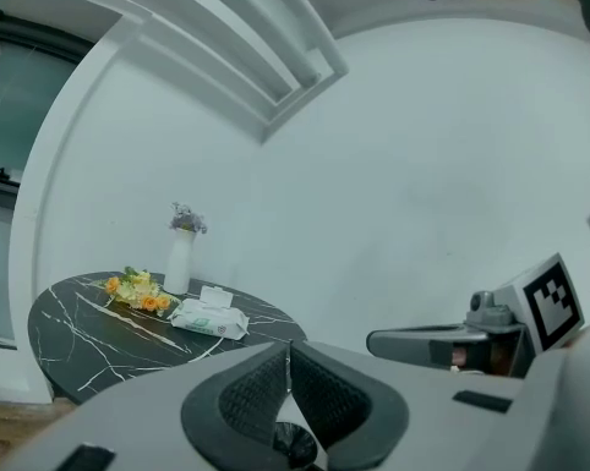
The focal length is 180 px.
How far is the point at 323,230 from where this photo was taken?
72.8 centimetres

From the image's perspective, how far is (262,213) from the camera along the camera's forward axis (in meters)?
0.97

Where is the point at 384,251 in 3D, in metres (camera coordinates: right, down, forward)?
(0.295, 0.048, 0.570)

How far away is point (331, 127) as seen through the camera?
0.83m

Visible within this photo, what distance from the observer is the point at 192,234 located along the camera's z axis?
619mm

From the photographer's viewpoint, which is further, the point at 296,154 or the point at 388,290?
the point at 296,154

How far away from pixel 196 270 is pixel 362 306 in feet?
2.74

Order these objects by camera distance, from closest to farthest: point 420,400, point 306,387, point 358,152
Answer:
point 420,400 → point 306,387 → point 358,152

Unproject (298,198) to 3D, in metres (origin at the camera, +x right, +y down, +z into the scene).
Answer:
(0.014, -0.170, 0.847)

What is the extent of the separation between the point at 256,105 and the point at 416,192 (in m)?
1.08

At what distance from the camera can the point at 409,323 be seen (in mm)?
465

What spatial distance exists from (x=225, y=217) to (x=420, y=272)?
96.0 cm

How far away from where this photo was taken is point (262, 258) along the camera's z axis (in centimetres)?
89.2

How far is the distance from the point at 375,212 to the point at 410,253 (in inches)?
7.35

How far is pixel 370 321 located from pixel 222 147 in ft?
3.54

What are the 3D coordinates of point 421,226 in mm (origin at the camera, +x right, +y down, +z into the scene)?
(396, -35, 520)

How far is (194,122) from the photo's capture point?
2.602 ft

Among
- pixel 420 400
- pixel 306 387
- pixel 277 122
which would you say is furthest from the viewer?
pixel 277 122

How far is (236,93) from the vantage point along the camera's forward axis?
0.94 metres

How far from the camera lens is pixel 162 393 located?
0.138 ft

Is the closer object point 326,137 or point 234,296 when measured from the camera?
point 234,296

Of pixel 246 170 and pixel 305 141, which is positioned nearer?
pixel 305 141

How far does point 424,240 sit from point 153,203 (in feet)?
3.48
